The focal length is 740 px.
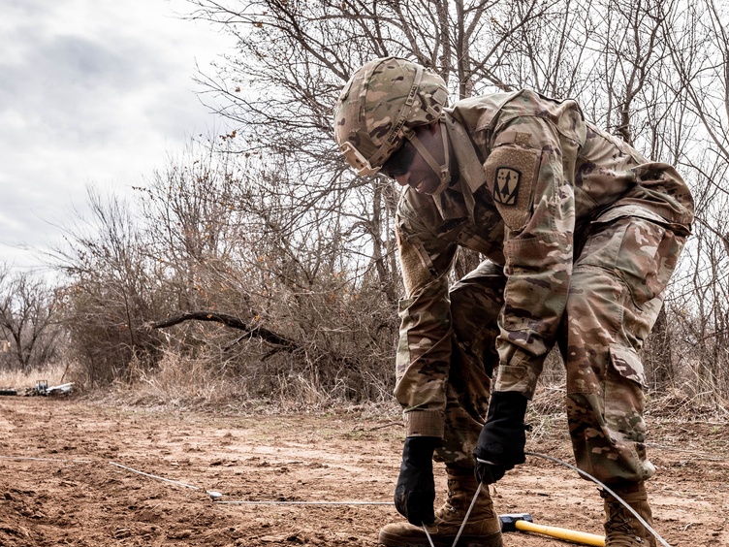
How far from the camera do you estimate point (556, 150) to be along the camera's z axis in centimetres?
239

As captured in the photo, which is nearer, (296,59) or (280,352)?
(296,59)

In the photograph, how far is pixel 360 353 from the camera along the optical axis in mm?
10311

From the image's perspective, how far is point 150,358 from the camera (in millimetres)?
16242

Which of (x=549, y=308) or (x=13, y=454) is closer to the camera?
(x=549, y=308)

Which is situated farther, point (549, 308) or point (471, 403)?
point (471, 403)

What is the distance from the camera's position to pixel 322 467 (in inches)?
184

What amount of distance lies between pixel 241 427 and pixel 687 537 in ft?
18.7

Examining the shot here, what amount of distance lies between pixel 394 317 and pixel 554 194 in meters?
7.57

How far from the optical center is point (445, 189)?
2.62 metres

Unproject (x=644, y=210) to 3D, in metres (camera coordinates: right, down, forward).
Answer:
(0.97, -0.22, 2.54)

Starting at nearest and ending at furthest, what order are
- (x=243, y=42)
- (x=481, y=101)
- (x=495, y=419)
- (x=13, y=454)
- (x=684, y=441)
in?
1. (x=495, y=419)
2. (x=481, y=101)
3. (x=13, y=454)
4. (x=684, y=441)
5. (x=243, y=42)

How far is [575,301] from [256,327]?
9.09 meters

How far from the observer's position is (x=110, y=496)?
3450mm

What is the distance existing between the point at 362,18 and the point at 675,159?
397cm

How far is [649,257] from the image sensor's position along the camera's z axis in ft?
7.91

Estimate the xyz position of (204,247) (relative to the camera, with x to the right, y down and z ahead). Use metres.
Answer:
(-3.14, -0.50, 14.62)

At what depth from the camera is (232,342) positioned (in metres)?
11.6

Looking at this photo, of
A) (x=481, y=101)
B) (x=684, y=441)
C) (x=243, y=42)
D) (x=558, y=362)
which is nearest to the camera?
(x=481, y=101)

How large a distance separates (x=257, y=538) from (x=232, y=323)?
29.7 feet

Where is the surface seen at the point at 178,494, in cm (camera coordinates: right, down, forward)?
(-88, 105, 352)

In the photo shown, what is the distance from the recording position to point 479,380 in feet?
9.21

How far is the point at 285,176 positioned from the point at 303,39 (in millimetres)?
1956
